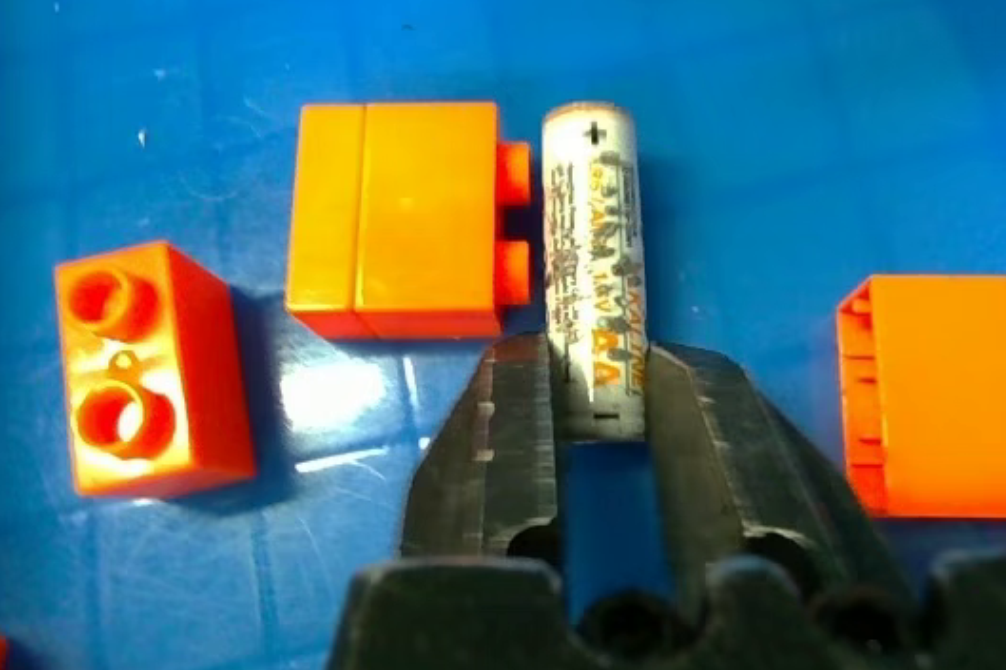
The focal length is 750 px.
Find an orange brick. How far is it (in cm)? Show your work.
Location: (158, 421)
Endpoints: (66, 383), (239, 358)
Apparent size = sqrt((239 - 66)**2 + (383 - 358)**2) = 175 px
Physical size ~ 2.2 cm
Depth = focal length * physical size / apparent size = 750 * 2.2 / 175 = 9.4 cm
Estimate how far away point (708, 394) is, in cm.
9.0
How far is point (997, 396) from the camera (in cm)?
9.2
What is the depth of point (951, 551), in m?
0.10
